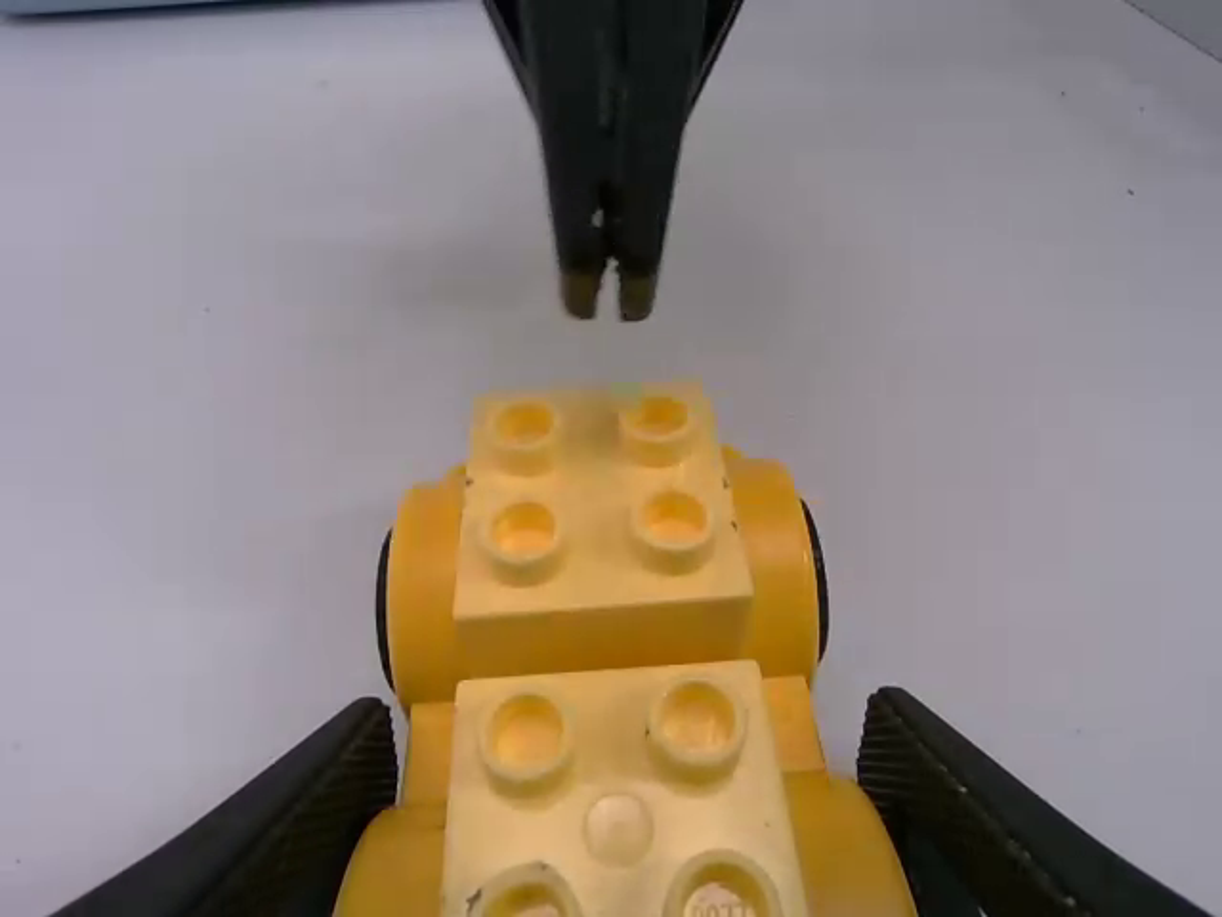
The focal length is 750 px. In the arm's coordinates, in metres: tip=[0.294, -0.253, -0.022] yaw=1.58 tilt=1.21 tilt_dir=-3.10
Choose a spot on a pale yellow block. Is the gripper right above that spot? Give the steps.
Pale yellow block: at (596, 782)
Spot straight below the gripper: (631, 736)
Gap right in the picture ≈ -0.001 m
Gap up in the picture ≈ -0.014 m
Picture right, in the arm's axes = (cos(yaw), sin(yaw)) = (cos(1.58), sin(1.58)) = (-0.009, 1.000)
Picture up, in the arm's axes = (-sin(yaw), cos(yaw)) = (-1.000, -0.009)
Move = gap right * picture right + gap up * picture up = -0.001 * (-0.009, 1.000) + (-0.014) * (-1.000, -0.009) = (0.014, -0.001) m
New position = tip + move = (0.294, -0.253) + (0.014, -0.001) = (0.308, -0.254) m
Distance to move = sqrt(0.014^2 + (-0.001)^2) = 0.014 m
Lined up (within 0.02 m)? 0.014 < 0.02, so yes
